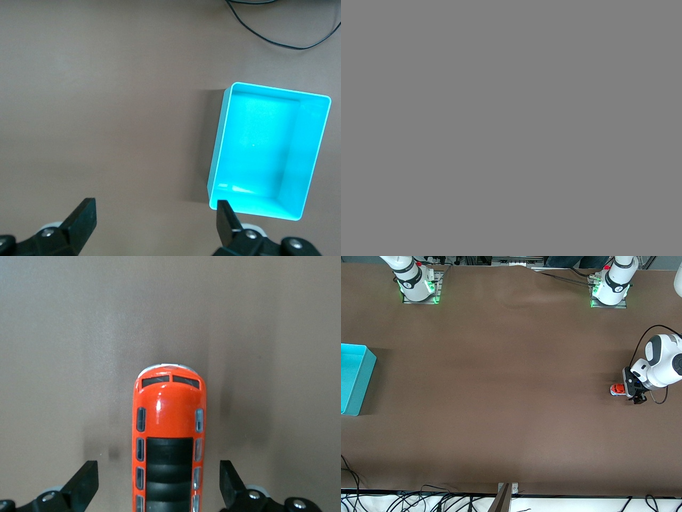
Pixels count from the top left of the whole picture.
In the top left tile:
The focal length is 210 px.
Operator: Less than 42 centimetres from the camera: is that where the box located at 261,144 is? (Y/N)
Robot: N
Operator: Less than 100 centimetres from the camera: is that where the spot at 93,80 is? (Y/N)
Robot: Y
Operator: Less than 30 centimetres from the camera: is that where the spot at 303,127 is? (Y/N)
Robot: N
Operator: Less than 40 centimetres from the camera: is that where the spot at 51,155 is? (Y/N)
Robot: N
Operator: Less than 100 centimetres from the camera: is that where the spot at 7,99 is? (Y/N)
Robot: Y
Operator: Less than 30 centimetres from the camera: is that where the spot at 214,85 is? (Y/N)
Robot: N
